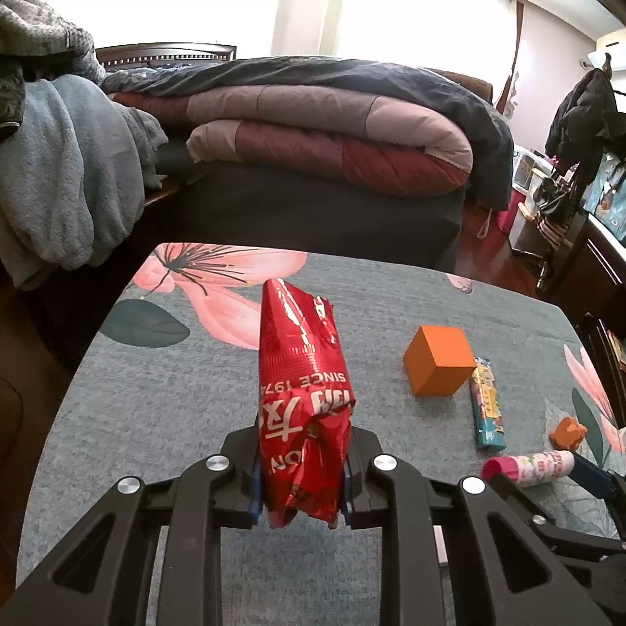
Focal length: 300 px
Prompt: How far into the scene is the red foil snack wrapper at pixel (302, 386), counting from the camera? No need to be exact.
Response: Depth: 3in.

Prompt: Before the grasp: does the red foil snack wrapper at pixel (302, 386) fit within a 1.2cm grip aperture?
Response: no

